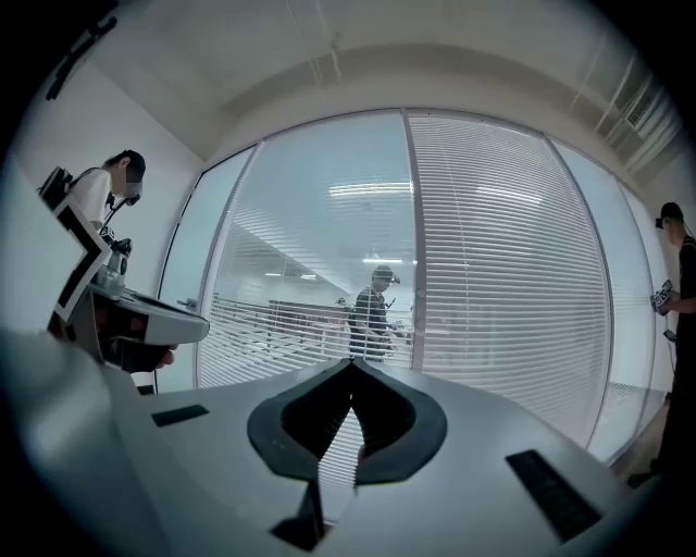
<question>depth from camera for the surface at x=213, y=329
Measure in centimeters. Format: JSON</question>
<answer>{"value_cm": 65.1}</answer>
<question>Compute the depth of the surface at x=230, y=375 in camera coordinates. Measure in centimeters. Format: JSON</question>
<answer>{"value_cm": 56.9}</answer>
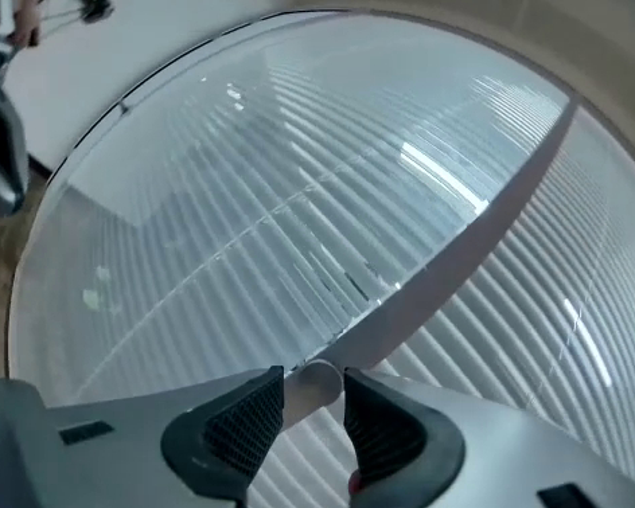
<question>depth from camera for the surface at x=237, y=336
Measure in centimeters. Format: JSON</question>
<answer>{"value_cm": 17.2}</answer>
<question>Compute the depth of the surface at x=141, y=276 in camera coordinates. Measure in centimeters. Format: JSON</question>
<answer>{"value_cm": 21.6}</answer>
